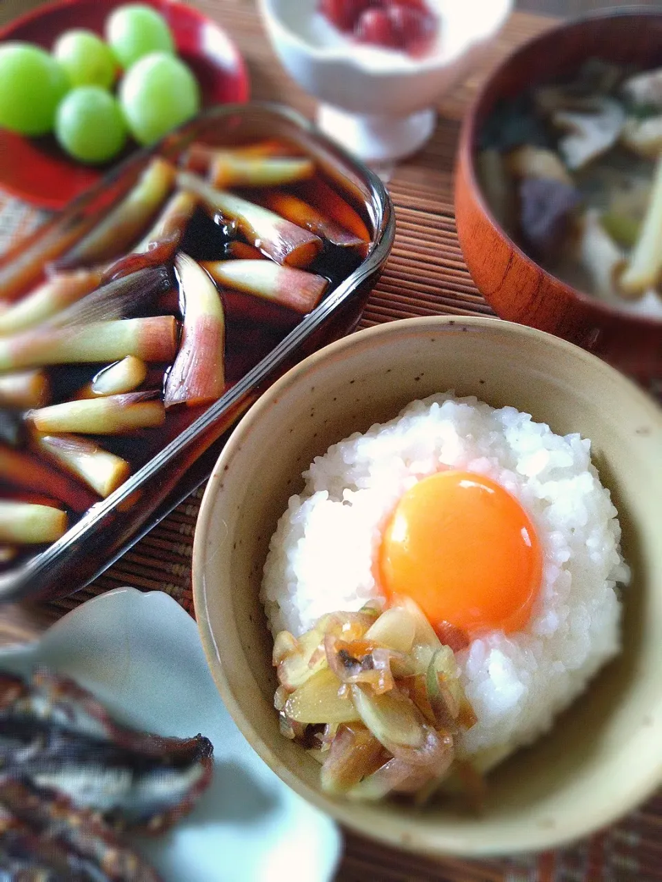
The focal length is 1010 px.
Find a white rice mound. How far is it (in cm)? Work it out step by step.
Pixel: (554, 508)
Edge pixels: (314, 463), (618, 643)
Span in pixels = sqrt((618 - 314)**2 + (643 - 463)**2) = 353 px
Physical span ~ 8.2 cm
Distance from the camera = focal length * physical span / span in pixels = 1010 * 8.2 / 353 = 23.5 cm
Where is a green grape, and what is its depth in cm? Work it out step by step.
Pixel: (158, 96)
Edge pixels: (137, 140), (176, 58)
Span in pixels = sqrt((176 - 137)**2 + (140 - 58)**2) = 91 px
Physical span ~ 2.9 cm
Distance from the camera = focal length * physical span / span in pixels = 1010 * 2.9 / 91 = 32.2 cm
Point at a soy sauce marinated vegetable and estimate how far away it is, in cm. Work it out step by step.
Pixel: (374, 701)
Edge pixels: (309, 630), (474, 794)
Span in pixels = sqrt((474 - 309)**2 + (794 - 630)**2) = 233 px
Physical span ~ 4.9 cm
Distance from the camera = focal length * physical span / span in pixels = 1010 * 4.9 / 233 = 21.2 cm
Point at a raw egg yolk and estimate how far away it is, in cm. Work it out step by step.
Pixel: (463, 554)
Edge pixels: (403, 496), (529, 617)
Span in pixels = sqrt((529 - 403)**2 + (617 - 496)**2) = 175 px
Physical span ~ 4.0 cm
Distance from the camera = focal length * physical span / span in pixels = 1010 * 4.0 / 175 = 23.1 cm
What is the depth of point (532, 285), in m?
0.24
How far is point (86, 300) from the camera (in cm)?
25.5
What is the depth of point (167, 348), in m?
0.25
